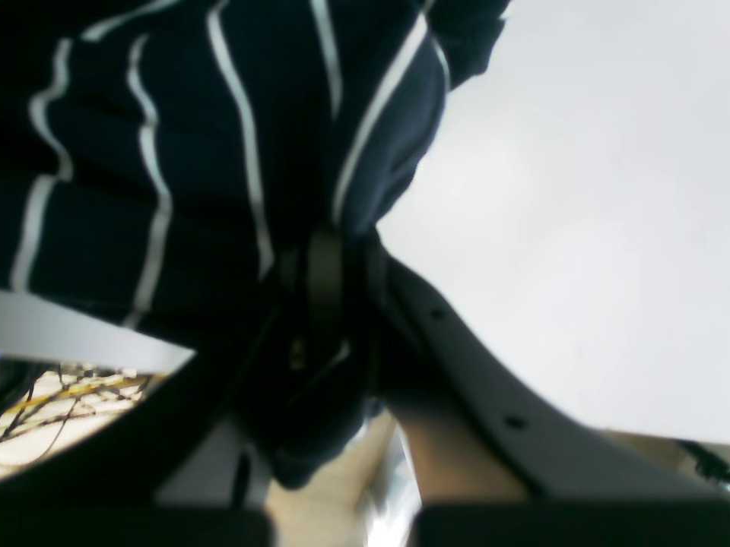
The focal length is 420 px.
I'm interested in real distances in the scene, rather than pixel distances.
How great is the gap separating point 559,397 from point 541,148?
0.121 metres

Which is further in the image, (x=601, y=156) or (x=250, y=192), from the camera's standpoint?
(x=601, y=156)

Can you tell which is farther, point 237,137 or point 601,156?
point 601,156

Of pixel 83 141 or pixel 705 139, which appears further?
pixel 705 139

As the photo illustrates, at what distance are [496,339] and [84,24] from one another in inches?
7.81

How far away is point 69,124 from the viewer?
0.127 m

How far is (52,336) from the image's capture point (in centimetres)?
16.9

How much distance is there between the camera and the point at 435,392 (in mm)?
70

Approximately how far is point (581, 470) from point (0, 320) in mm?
209

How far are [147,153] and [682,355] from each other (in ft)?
0.858

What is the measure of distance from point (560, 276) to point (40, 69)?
0.695ft

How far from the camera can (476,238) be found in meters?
0.182

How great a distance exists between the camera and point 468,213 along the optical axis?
178 millimetres

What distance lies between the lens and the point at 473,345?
76 millimetres

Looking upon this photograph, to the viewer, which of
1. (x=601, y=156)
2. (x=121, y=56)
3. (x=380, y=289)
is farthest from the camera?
(x=601, y=156)

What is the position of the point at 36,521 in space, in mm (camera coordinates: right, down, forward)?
(-30, 23, 36)

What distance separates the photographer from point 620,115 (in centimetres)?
17.3

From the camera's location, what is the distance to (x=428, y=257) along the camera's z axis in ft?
0.594

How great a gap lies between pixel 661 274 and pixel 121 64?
238mm

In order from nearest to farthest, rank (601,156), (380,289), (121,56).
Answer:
(380,289), (121,56), (601,156)

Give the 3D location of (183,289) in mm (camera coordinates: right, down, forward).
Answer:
(-56, 5, 127)

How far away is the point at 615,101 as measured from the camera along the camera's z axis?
0.171m

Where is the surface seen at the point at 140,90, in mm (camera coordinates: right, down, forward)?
(-72, -58, 129)
